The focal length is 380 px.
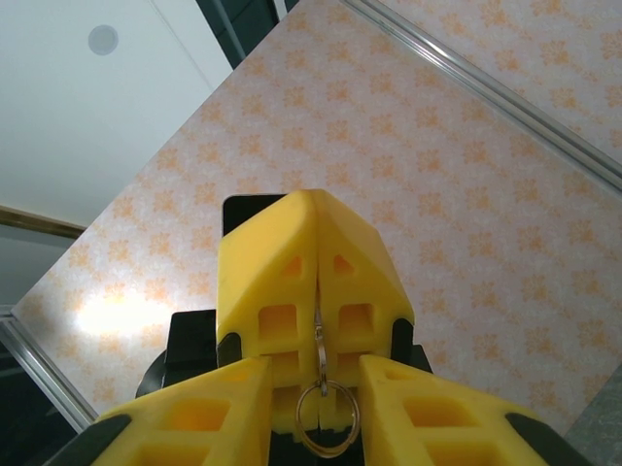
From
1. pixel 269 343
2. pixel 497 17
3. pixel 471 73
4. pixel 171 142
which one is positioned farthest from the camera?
pixel 171 142

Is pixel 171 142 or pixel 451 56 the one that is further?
pixel 171 142

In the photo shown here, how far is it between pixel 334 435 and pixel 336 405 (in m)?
0.01

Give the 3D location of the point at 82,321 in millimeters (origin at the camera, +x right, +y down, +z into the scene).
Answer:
(-486, 192, 786)

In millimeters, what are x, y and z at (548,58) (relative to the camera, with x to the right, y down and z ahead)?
(394, -289, 635)

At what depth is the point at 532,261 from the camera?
716 millimetres

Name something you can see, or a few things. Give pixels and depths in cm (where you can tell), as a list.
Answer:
- little wire ring [328,430]
- key [317,325]: 9.1 cm

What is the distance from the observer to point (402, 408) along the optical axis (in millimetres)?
67

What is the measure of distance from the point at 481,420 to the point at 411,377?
0.02 meters

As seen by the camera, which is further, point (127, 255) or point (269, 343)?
point (127, 255)

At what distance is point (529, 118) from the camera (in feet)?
2.44

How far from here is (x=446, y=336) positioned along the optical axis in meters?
0.71

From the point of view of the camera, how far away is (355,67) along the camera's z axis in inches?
32.47

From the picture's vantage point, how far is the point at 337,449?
100 millimetres

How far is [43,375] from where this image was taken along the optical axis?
74.7 centimetres

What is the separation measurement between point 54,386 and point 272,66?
2.631ft

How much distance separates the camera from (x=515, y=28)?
24.99 inches

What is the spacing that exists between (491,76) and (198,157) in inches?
24.79
